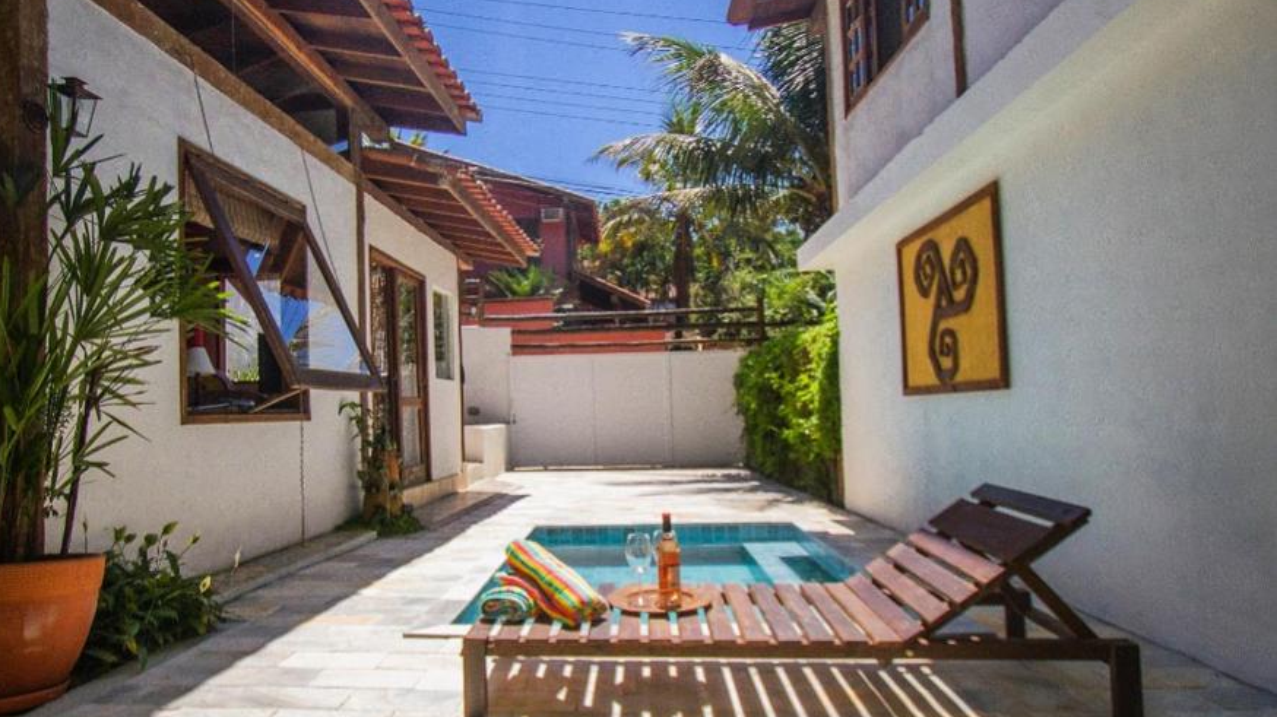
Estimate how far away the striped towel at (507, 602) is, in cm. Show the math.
Edges: (478, 603), (536, 606)
Real size ~ 25.6 cm
Size in pixels = sqrt((536 - 478)**2 + (606 - 603)**2) = 58 px
Focal length ~ 940 px
Depth = focal length * real size / size in pixels = 940 * 25.6 / 58 = 414.9 cm
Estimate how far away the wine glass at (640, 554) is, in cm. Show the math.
Edges: (639, 531), (638, 583)
Real size ~ 27.0 cm
Size in pixels = sqrt((639 - 638)**2 + (583 - 531)**2) = 52 px
Depth = focal length * real size / size in pixels = 940 * 27.0 / 52 = 488.1 cm
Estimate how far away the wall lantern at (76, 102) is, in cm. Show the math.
Edges: (75, 76), (75, 137)
Real size ~ 33.2 cm
Size in pixels = 137 - 76 = 61 px
Depth = focal length * real size / size in pixels = 940 * 33.2 / 61 = 511.6 cm
